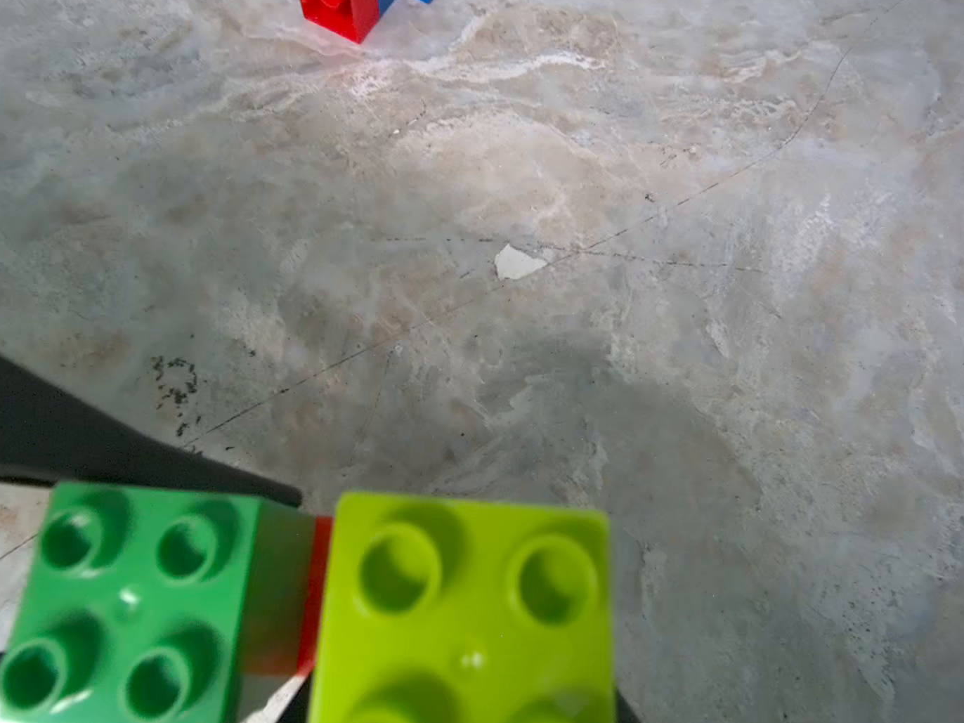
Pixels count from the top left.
### What is the separation between the fingertips and the lego at (461,705)? Report lengths in m.
Distance is 0.052 metres.

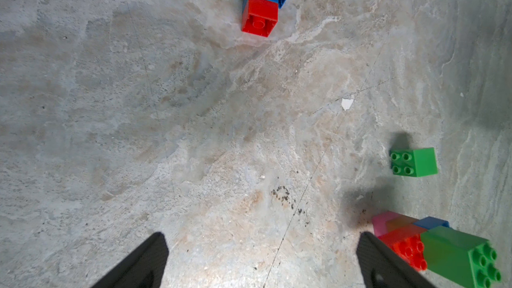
### What is the separation between the fingertips and the green brick at (460,255)? Report lengths in m.
Distance is 0.196 metres.

